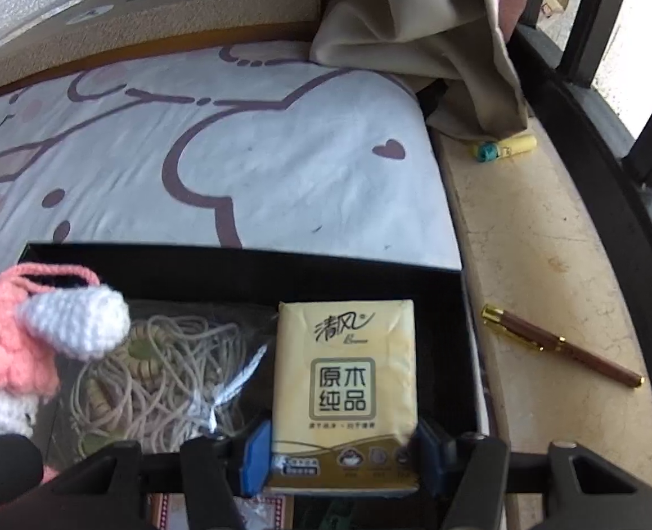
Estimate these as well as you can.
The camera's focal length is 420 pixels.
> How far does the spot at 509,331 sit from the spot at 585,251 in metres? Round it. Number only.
0.12
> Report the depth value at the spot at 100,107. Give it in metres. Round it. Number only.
0.35
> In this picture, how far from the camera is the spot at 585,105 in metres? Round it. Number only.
0.26
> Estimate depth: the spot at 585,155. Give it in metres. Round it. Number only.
0.26
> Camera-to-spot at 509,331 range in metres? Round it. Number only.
0.28
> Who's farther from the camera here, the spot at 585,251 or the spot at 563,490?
spot at 585,251
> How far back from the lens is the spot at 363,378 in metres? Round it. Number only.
0.13
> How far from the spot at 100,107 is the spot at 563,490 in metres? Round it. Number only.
0.44
